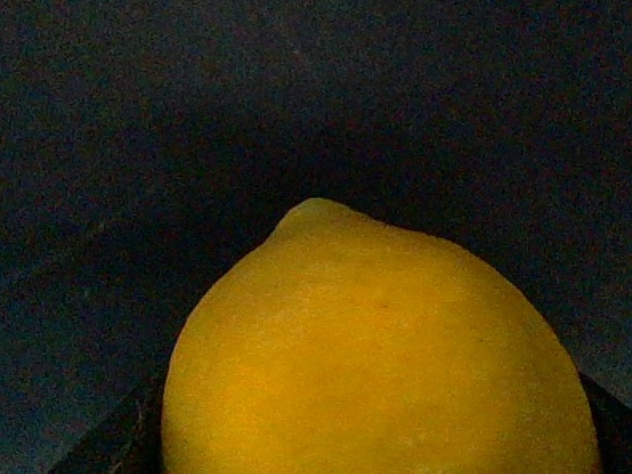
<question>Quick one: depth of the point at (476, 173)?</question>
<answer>13.0 centimetres.</answer>
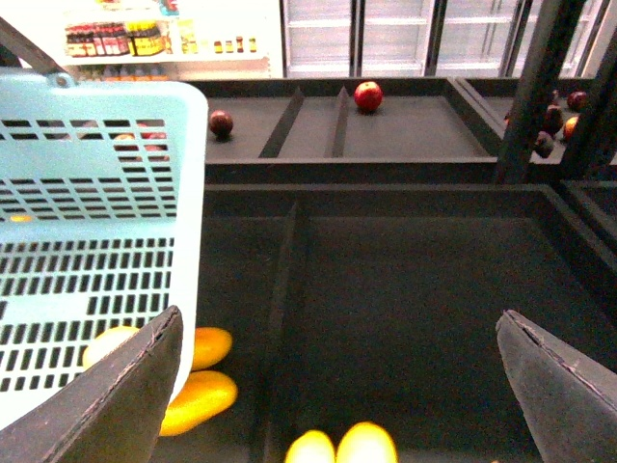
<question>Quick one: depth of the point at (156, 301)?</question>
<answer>43.6 centimetres.</answer>
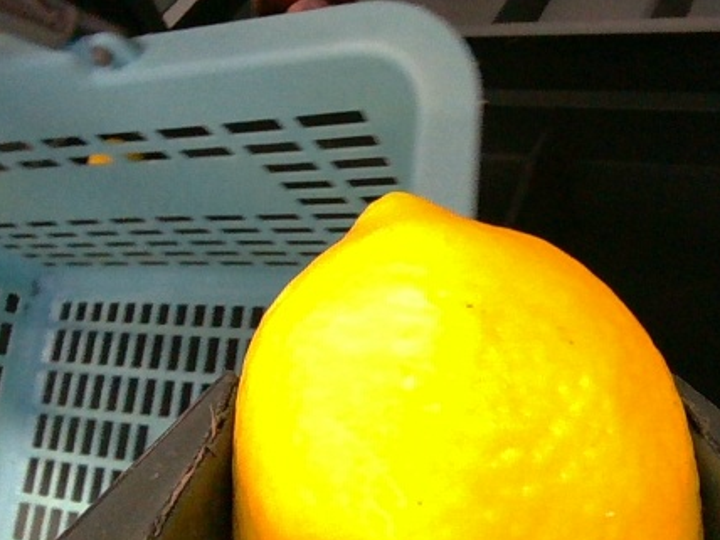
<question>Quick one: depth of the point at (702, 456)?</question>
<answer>7.8 centimetres.</answer>
